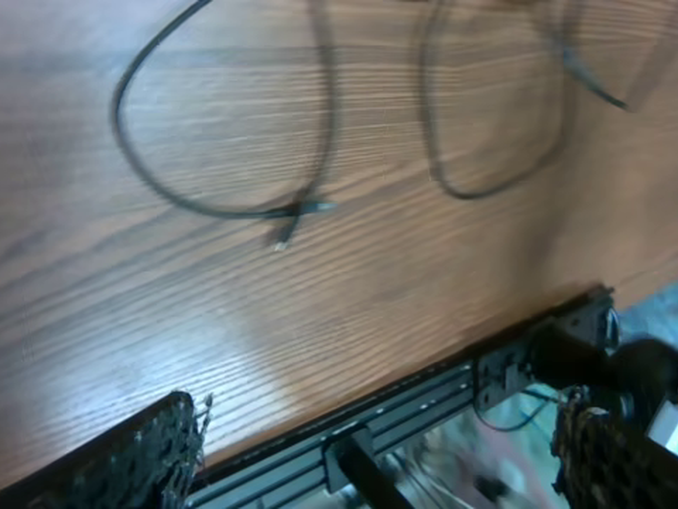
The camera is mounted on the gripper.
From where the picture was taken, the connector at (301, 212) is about 34.4 cm away.
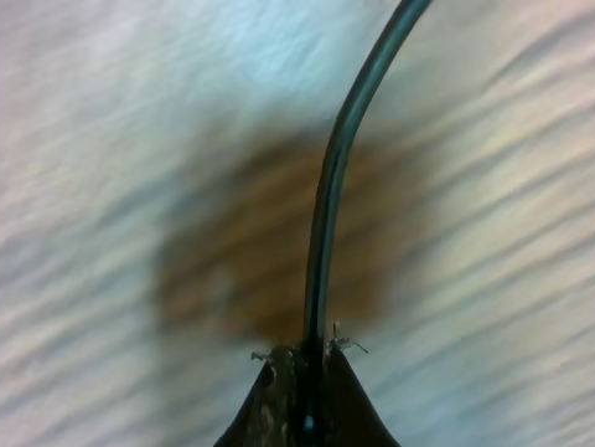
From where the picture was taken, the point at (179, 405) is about 10.7 cm away.
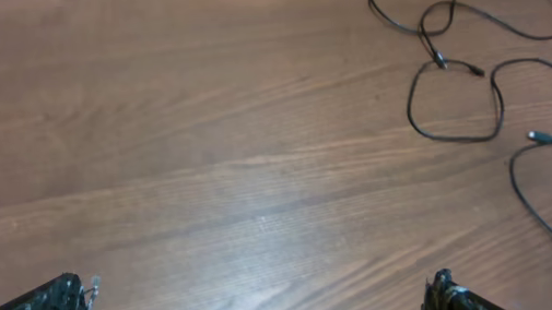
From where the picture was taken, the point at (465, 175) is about 50.4 cm away.
